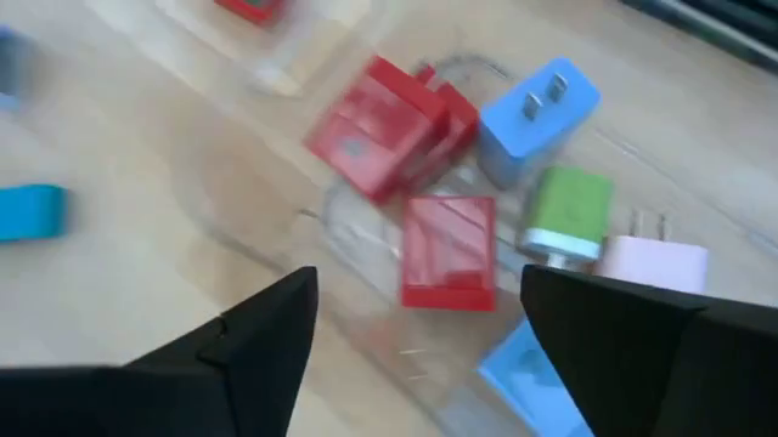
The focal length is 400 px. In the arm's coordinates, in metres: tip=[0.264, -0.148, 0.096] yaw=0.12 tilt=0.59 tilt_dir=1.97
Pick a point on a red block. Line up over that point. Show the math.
Red block: at (450, 240)
Spot straight below the gripper: (441, 289)
Error right in the picture ≈ 0.005 m
Error up in the picture ≈ 0.023 m
Picture right, in the arm's axes = (cos(yaw), sin(yaw)) = (cos(0.12), sin(0.12)) = (0.993, 0.120)
Picture up, in the arm's axes = (-sin(yaw), cos(yaw)) = (-0.120, 0.993)
Move = error right × picture right + error up × picture up = 0.005 × (0.993, 0.120) + 0.023 × (-0.120, 0.993) = (0.002, 0.023) m
Target = tip + move = (0.264, -0.148) + (0.002, 0.023) = (0.266, -0.125) m
Distance to move = √(0.002² + 0.023²) = 0.023 m
Lined up already (within 0.02 m)? 0.023 ≥ 0.02, so no
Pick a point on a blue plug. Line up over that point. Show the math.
Blue plug: at (30, 202)
Spot straight below the gripper: (441, 289)
Error right in the picture ≈ -0.264 m
Error up in the picture ≈ 0.057 m
Picture right, in the arm's axes = (cos(yaw), sin(yaw)) = (cos(0.12), sin(0.12)) = (0.993, 0.120)
Picture up, in the arm's axes = (-sin(yaw), cos(yaw)) = (-0.120, 0.993)
Move = error right × picture right + error up × picture up = -0.264 × (0.993, 0.120) + 0.057 × (-0.120, 0.993) = (-0.269, 0.025) m
Target = tip + move = (0.264, -0.148) + (-0.269, 0.025) = (-0.005, -0.123) m
Distance to move = √((-0.269)² + 0.025²) = 0.270 m
Lined up already (within 0.02 m)? 0.270 ≥ 0.02, so no
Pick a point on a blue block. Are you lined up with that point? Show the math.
Blue block: at (517, 137)
Spot straight below the gripper: (441, 289)
Error right in the picture ≈ 0.035 m
Error up in the picture ≈ 0.063 m
Picture right, in the arm's axes = (cos(yaw), sin(yaw)) = (cos(0.12), sin(0.12)) = (0.993, 0.120)
Picture up, in the arm's axes = (-sin(yaw), cos(yaw)) = (-0.120, 0.993)
Move = error right × picture right + error up × picture up = 0.035 × (0.993, 0.120) + 0.063 × (-0.120, 0.993) = (0.027, 0.067) m
Target = tip + move = (0.264, -0.148) + (0.027, 0.067) = (0.291, -0.081) m
Distance to move = √(0.027² + 0.067²) = 0.072 m
Lined up (within 0.02 m)? 0.072 ≥ 0.02, so no
